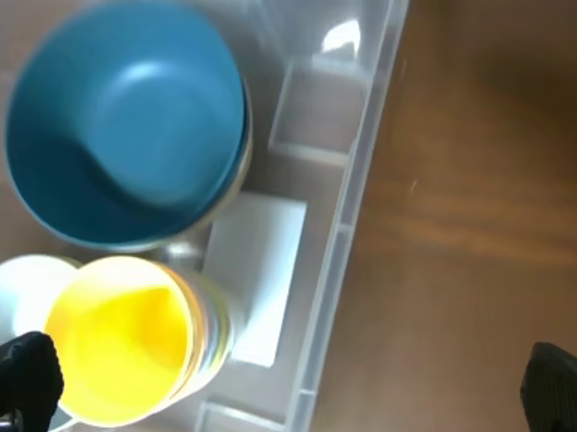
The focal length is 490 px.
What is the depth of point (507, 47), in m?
0.375
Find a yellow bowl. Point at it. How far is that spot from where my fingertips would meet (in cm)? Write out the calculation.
Where the fingertips would meet: at (283, 379), depth ≈ 9.5 cm
Yellow bowl: at (120, 323), depth ≈ 28.0 cm
Forward = object depth - fingertip depth = 28.0 - 9.5 = 18.5 cm
Right of the fingertips ≈ -9.4 cm
Down from the fingertips ≈ 3.6 cm
Straight-line distance = √(forward² + right² + down²) = √(18.5² + (-9.4)² + 3.6²) = 21.1 cm
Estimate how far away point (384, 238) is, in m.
0.367
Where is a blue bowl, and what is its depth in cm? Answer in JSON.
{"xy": [127, 115], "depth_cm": 37.8}
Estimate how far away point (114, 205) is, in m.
0.372
